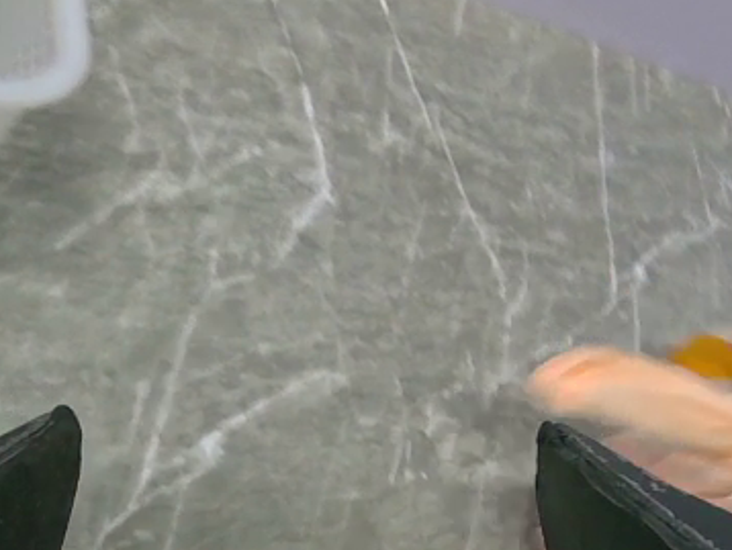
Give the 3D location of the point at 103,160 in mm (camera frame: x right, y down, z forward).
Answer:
(-149, -64, 453)

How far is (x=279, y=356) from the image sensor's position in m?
0.434

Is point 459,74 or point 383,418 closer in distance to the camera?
point 383,418

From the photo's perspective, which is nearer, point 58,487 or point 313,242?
point 58,487

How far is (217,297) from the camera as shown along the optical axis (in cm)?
43.7

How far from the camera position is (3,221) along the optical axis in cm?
40.3

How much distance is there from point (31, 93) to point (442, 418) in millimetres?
275

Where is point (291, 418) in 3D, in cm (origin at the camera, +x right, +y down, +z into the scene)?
(-3.9, 7.6, 41.7)

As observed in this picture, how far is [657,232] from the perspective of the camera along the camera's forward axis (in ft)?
2.175

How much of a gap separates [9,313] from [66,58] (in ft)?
0.407

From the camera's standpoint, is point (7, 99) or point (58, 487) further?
point (7, 99)

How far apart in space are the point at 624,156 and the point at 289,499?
0.457 meters

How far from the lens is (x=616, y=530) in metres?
0.106

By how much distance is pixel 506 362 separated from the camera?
50.8cm

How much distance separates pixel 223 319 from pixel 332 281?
7.8cm

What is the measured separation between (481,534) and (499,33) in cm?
45.6

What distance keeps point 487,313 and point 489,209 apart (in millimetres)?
93

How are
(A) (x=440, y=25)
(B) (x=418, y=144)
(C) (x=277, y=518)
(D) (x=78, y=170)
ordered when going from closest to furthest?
(C) (x=277, y=518) < (D) (x=78, y=170) < (B) (x=418, y=144) < (A) (x=440, y=25)

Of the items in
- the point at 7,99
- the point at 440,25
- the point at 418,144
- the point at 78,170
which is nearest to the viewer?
the point at 7,99

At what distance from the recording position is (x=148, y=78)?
1.645ft

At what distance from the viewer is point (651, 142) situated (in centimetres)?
73.7

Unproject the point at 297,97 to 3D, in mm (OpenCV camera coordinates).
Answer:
(-47, -120, 554)

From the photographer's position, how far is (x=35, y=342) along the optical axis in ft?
1.233
